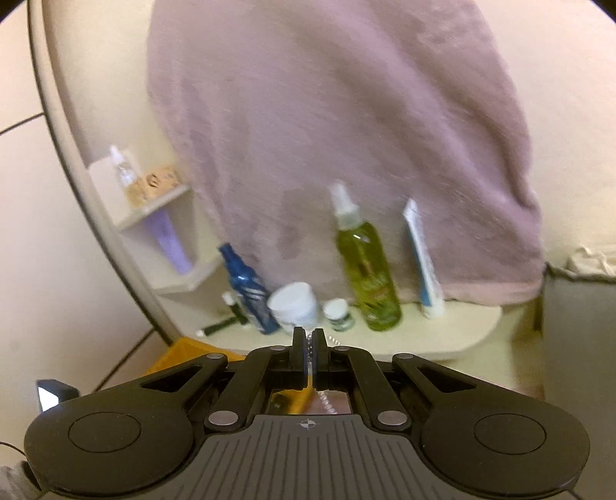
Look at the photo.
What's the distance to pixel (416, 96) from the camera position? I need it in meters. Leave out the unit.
0.219
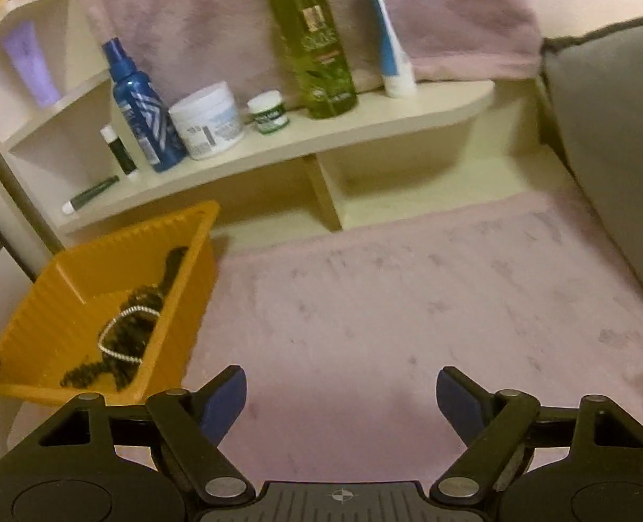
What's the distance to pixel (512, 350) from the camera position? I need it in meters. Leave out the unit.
0.225
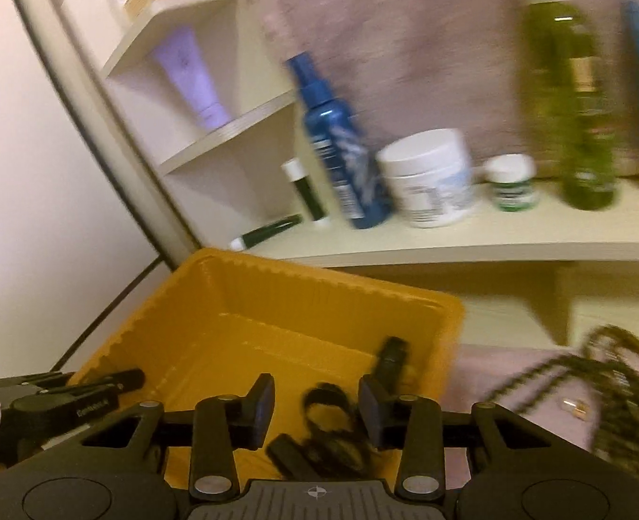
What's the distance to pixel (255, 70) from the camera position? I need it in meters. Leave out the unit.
0.315
